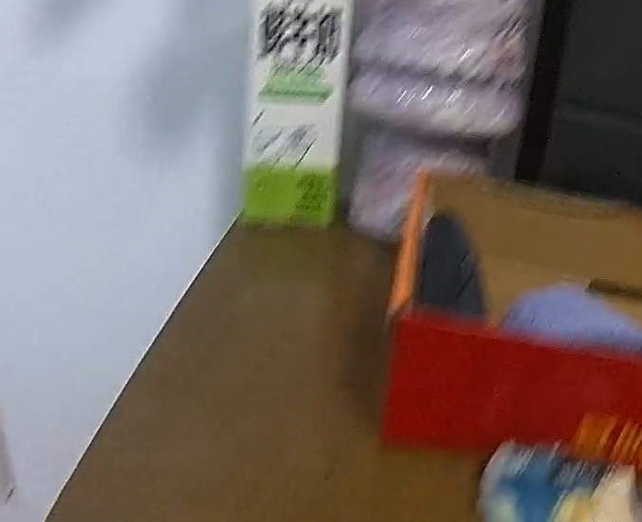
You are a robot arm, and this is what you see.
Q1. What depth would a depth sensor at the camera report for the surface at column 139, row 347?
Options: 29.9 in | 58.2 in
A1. 29.9 in

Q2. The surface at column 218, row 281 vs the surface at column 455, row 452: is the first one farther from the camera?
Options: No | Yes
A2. Yes

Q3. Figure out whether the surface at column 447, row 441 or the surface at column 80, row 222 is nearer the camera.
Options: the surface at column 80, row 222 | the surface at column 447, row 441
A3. the surface at column 447, row 441

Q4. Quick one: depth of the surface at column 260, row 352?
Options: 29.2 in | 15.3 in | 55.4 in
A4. 15.3 in

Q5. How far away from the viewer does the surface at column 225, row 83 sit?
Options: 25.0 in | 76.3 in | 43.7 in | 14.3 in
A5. 25.0 in

